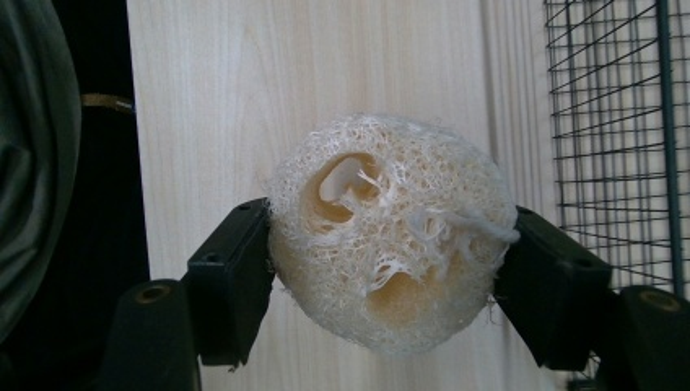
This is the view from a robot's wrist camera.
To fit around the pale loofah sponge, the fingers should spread 5 centimetres.
